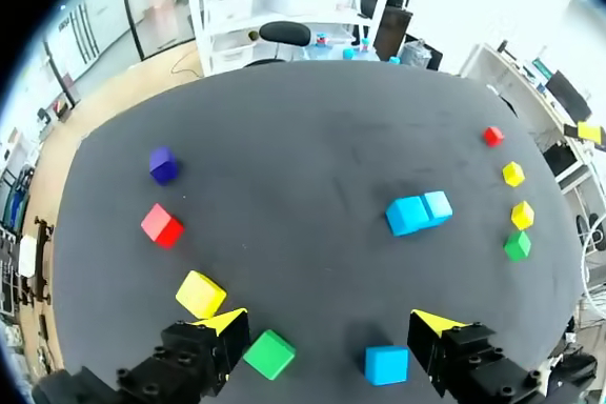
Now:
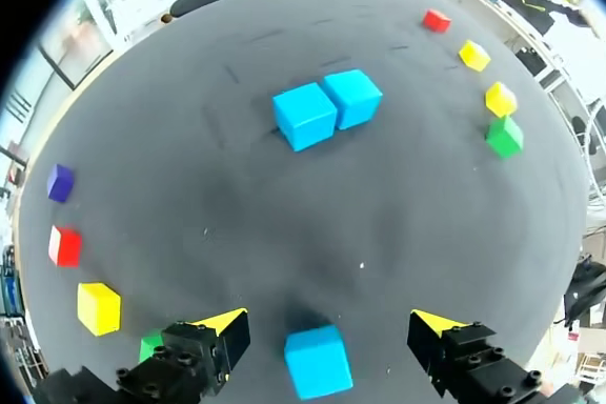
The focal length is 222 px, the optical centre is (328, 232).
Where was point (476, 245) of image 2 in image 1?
[482, 316]
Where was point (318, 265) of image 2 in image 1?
[395, 309]
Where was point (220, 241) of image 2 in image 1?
[339, 280]
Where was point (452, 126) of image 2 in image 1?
[485, 235]
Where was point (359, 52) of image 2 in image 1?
[438, 165]
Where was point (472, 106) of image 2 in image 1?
[501, 219]
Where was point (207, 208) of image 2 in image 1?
[333, 256]
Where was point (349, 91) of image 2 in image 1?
[436, 208]
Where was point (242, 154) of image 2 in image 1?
[362, 226]
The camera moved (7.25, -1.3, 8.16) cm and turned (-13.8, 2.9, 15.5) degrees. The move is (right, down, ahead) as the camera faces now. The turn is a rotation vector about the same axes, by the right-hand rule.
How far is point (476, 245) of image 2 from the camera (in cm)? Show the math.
Same point in image 1: (482, 316)
Lens distortion: too large to triangulate
Depth by eye ≈ 14.8 cm
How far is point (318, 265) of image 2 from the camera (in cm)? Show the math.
Same point in image 1: (395, 309)
Lens distortion: too large to triangulate
Depth by eye ≈ 13.2 cm
